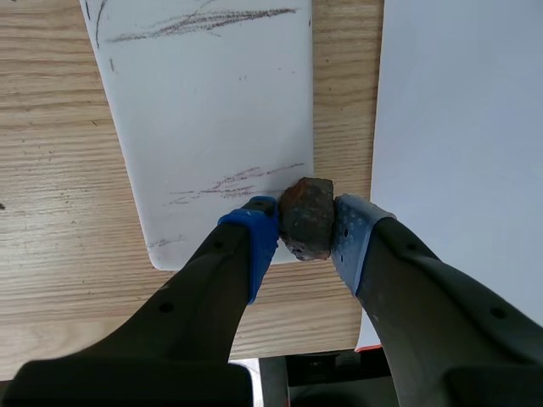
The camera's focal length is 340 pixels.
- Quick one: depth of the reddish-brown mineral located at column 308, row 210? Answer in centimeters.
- About 12.3 cm.
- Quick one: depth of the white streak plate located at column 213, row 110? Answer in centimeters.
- About 9.7 cm.
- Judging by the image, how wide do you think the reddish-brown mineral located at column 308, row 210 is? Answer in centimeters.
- 2.1 cm or so.
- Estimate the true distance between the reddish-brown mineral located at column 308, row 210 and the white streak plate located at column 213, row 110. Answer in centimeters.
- Just about 4.9 cm.
